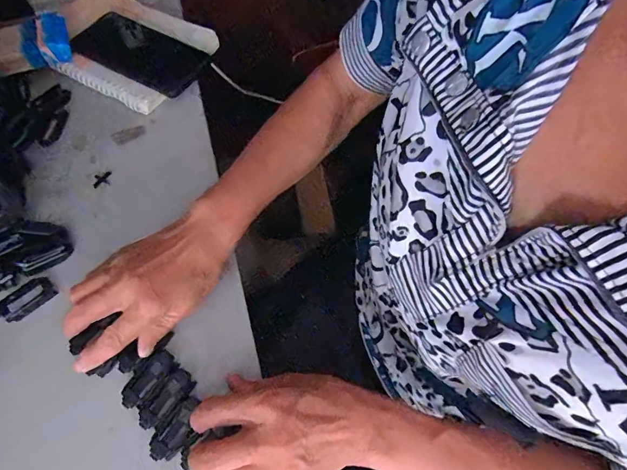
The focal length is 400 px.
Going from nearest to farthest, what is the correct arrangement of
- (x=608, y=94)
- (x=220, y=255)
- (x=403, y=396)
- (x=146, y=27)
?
(x=608, y=94) < (x=220, y=255) < (x=403, y=396) < (x=146, y=27)

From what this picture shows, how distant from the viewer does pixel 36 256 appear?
352mm

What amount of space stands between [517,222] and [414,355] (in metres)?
0.185

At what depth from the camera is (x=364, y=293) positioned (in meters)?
0.444

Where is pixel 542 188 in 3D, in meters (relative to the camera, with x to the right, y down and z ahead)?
(0.110, -0.022, 0.204)

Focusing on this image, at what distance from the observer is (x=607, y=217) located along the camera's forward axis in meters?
0.178

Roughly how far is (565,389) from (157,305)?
0.851 feet

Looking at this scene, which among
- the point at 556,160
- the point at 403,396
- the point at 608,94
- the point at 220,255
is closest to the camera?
the point at 608,94

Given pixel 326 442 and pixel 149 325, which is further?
pixel 149 325

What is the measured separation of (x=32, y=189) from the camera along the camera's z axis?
387 millimetres

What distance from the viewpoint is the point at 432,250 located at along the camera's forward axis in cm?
25.7

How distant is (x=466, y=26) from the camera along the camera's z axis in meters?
0.200

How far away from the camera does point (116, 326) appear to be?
0.293 metres

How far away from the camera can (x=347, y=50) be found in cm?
34.7

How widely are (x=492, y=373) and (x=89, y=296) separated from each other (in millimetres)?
282

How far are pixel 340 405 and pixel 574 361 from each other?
147 millimetres

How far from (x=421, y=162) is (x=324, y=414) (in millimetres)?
177

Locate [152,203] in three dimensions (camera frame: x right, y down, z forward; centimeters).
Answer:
(-17.4, -3.3, 41.2)

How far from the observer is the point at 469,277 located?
0.238 meters

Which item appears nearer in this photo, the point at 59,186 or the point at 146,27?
the point at 59,186

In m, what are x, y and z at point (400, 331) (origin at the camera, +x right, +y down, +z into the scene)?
(0.078, 0.090, 0.372)

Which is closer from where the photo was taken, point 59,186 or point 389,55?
point 389,55

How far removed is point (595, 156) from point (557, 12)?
60 mm
